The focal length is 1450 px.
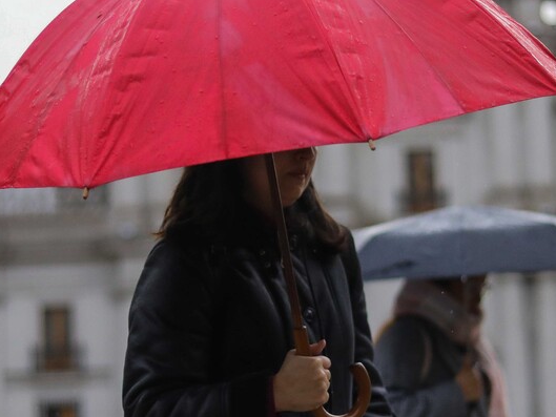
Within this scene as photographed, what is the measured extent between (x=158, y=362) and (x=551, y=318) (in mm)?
33236

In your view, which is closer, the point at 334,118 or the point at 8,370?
the point at 334,118

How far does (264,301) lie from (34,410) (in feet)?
113

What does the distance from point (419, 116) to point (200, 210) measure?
1.95 ft

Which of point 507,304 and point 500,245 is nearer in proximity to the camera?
point 500,245

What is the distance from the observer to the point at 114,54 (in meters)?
3.05

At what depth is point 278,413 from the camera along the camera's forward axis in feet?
9.73

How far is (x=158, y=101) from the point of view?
2908 mm

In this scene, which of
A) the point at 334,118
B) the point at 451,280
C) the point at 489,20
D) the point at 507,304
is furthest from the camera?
the point at 507,304

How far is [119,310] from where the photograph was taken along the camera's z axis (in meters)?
36.9

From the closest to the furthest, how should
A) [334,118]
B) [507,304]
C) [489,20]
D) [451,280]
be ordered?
[334,118] < [489,20] < [451,280] < [507,304]

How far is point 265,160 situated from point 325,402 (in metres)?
0.54

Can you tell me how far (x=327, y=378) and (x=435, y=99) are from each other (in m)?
0.61

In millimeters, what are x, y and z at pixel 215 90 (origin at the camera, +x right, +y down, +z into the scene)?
(-121, -230, 2837)

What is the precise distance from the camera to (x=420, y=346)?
5.15 meters

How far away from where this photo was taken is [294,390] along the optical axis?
294 cm

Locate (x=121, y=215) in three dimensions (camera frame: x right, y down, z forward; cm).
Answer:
(-403, 19, 3734)

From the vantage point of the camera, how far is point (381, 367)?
5104 millimetres

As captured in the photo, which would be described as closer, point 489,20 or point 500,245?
point 489,20

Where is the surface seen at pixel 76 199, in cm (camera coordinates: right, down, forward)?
(-541, -25, 3902)

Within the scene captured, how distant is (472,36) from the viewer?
3206 mm

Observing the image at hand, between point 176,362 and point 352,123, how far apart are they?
2.27 ft

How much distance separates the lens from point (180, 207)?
3230 millimetres
